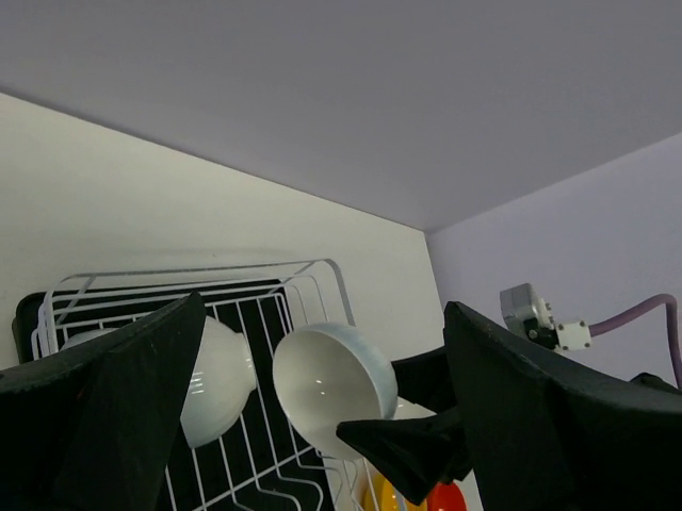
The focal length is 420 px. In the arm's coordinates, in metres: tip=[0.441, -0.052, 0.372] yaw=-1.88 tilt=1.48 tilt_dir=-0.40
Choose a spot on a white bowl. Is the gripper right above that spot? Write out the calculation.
White bowl: at (333, 377)
Going straight down, the gripper lands at: (35, 424)
Gap right in the image ≈ 0.163 m
Gap up in the image ≈ 0.041 m
Image right, in the arm's axes = (cos(yaw), sin(yaw)) = (cos(-1.88), sin(-1.88)) = (-0.304, -0.953)
Image up, in the arm's axes = (-sin(yaw), cos(yaw)) = (0.953, -0.304)
Move = gap right × image right + gap up × image up = 0.163 × (-0.304, -0.953) + 0.041 × (0.953, -0.304) = (-0.010, -0.168) m
Target = tip + move = (0.441, -0.052) + (-0.010, -0.168) = (0.431, -0.220) m
Length of the move = √((-0.010)² + (-0.168)²) = 0.168 m
Lined up (within 0.02 m)? 0.168 ≥ 0.02, so no
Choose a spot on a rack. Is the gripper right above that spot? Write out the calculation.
Rack: at (242, 471)
Going straight down, the gripper lands at: (35, 424)
Gap right in the image ≈ 0.185 m
Gap up in the image ≈ -0.024 m
Image right, in the arm's axes = (cos(yaw), sin(yaw)) = (cos(-1.88), sin(-1.88)) = (-0.304, -0.953)
Image up, in the arm's axes = (-sin(yaw), cos(yaw)) = (0.953, -0.304)
Move = gap right × image right + gap up × image up = 0.185 × (-0.304, -0.953) + (-0.024) × (0.953, -0.304) = (-0.079, -0.169) m
Target = tip + move = (0.441, -0.052) + (-0.079, -0.169) = (0.362, -0.221) m
Length of the move = √((-0.079)² + (-0.169)²) = 0.187 m
Lined up (within 0.02 m)? 0.187 ≥ 0.02, so no
